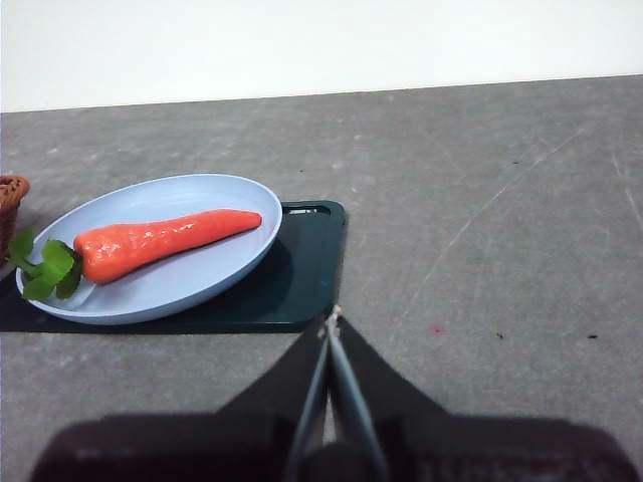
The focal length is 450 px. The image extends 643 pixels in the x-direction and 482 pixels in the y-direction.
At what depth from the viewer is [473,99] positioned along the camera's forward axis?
0.638 m

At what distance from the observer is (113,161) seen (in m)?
0.570

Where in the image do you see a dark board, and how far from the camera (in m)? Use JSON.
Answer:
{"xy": [301, 271], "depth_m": 0.339}

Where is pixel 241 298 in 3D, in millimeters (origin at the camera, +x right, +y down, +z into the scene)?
(-62, 42, 319)

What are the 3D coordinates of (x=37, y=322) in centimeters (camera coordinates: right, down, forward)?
(-20.5, 5.8, 31.9)

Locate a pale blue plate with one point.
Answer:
(206,276)

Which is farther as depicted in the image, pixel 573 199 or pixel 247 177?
pixel 247 177

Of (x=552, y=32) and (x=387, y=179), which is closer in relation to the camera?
(x=387, y=179)

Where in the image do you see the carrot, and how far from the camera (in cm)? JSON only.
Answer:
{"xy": [162, 241], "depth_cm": 34.0}

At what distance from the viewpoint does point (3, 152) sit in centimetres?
63.7

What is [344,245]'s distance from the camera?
369 mm

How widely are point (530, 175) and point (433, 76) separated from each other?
0.323m

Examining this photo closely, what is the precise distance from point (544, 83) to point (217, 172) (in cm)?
49.5

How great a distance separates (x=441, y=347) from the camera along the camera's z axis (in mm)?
271

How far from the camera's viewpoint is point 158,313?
0.942 feet

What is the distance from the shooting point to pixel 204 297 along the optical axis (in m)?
0.295

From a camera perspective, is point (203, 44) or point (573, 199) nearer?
point (573, 199)

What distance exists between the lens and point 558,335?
0.887 feet

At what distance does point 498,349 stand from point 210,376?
171 millimetres

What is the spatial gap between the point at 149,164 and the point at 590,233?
475 mm
